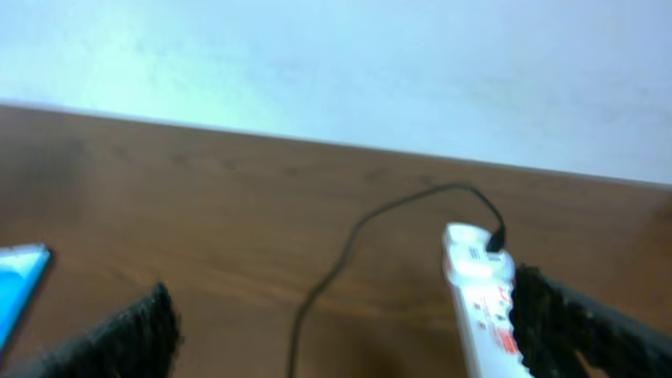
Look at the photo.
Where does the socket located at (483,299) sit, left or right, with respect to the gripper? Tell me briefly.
My answer: right.
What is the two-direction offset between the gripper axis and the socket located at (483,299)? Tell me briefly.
You'd move 16.3 centimeters to the right and 19.5 centimeters down.
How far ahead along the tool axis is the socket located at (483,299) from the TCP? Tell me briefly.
The socket located at (483,299): 21.6 centimeters.
